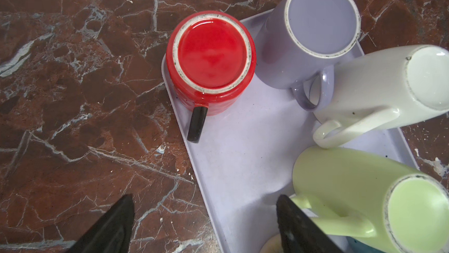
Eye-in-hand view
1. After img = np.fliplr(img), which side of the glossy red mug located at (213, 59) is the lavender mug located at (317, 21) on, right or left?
left
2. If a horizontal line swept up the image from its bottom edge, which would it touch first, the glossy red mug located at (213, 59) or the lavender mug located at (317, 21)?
the glossy red mug
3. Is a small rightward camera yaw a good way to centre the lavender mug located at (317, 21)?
yes
